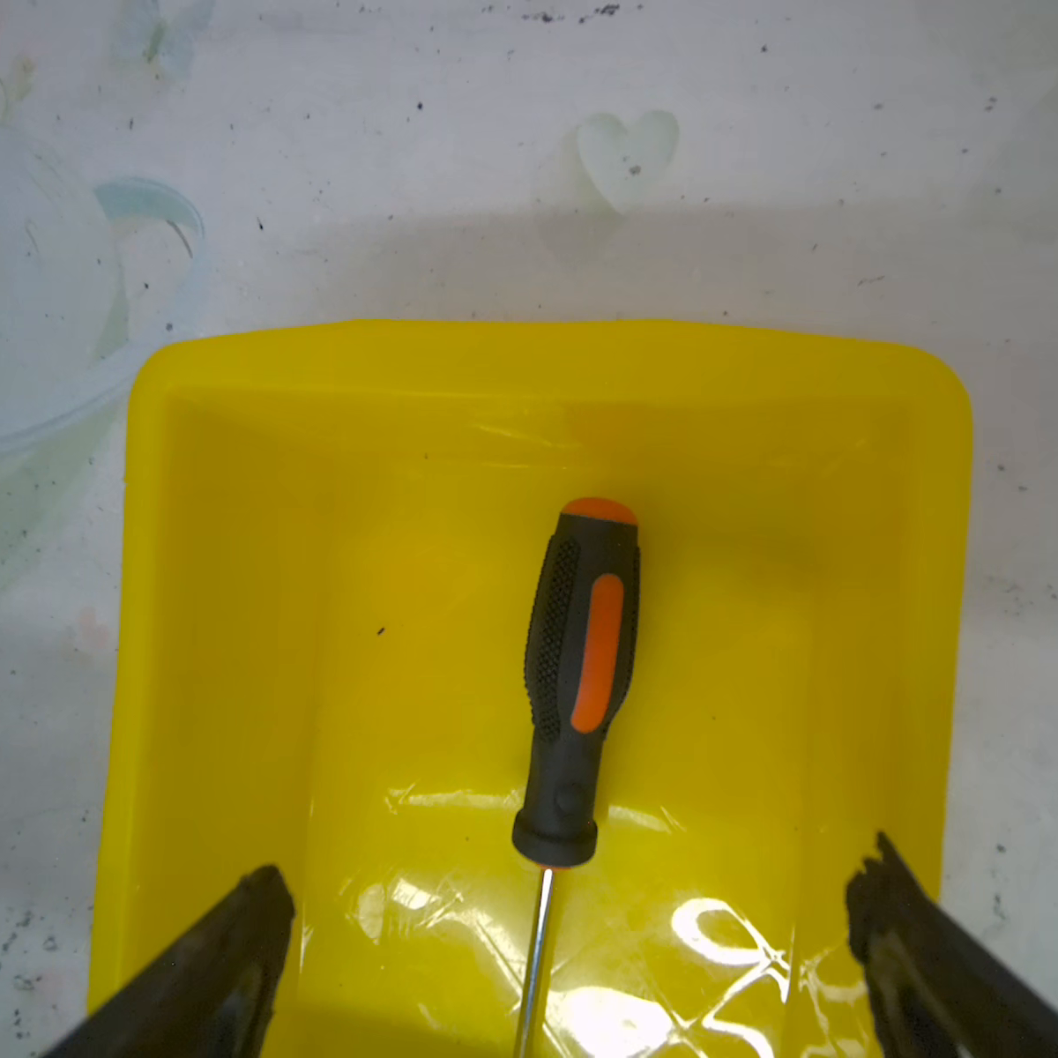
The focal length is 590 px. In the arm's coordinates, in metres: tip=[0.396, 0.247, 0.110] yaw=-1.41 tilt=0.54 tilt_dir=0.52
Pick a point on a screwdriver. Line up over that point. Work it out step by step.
Screwdriver: at (580, 659)
Going straight down, the gripper lands at: (629, 737)
Offset right in the picture ≈ -0.011 m
Offset up in the picture ≈ 0.025 m
Picture right, in the arm's axes = (cos(yaw), sin(yaw)) = (cos(-1.41), sin(-1.41)) = (0.160, -0.987)
Picture up, in the arm's axes = (-sin(yaw), cos(yaw)) = (0.987, 0.160)
Move = offset right × picture right + offset up × picture up = -0.011 × (0.160, -0.987) + 0.025 × (0.987, 0.160) = (0.023, 0.015) m
Target = tip + move = (0.396, 0.247) + (0.023, 0.015) = (0.419, 0.262) m
Distance to move = √(0.023² + 0.015²) = 0.027 m
Lined up before moving (within 0.02 m)? 0.027 ≥ 0.02, so no
